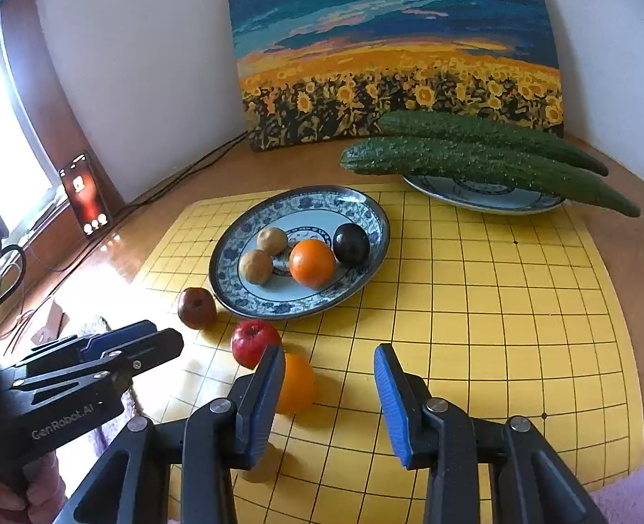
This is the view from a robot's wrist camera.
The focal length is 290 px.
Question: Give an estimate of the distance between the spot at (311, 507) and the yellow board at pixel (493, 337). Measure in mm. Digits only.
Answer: 140

